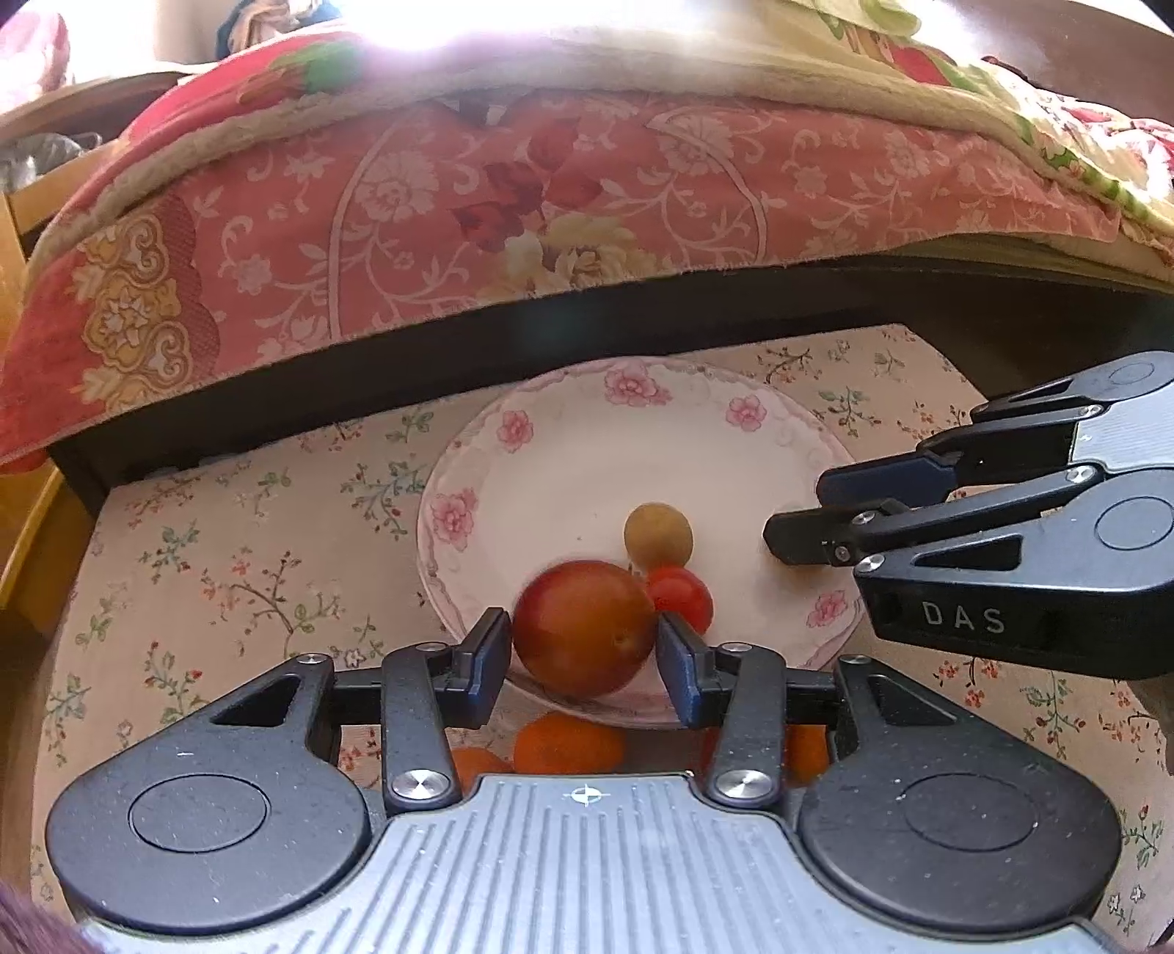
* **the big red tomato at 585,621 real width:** 3.8 cm.
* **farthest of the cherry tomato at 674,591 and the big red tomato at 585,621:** The cherry tomato.
